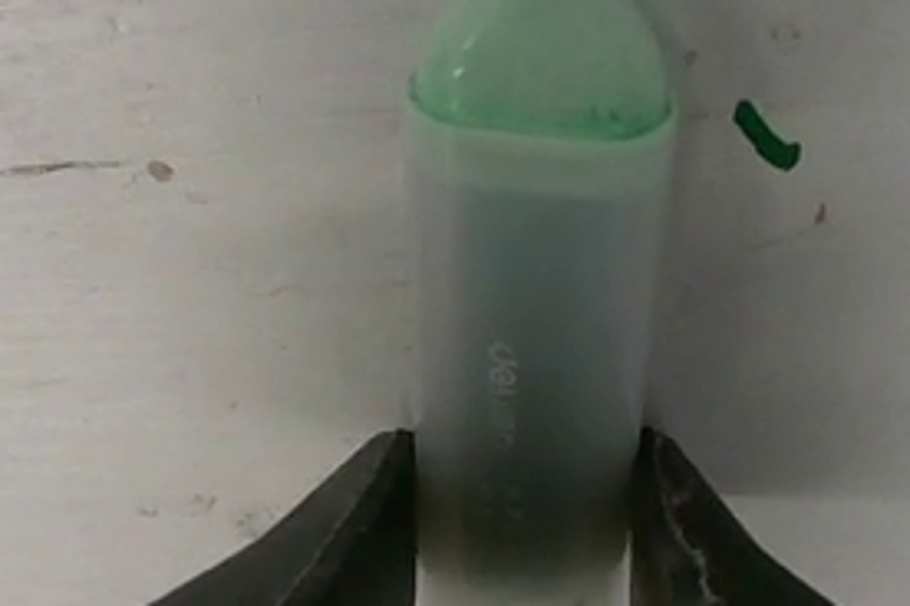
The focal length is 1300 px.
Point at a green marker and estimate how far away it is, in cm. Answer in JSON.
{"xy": [545, 90], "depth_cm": 10.8}
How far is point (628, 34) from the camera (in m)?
0.109
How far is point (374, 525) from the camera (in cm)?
12.5
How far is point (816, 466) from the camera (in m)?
0.145
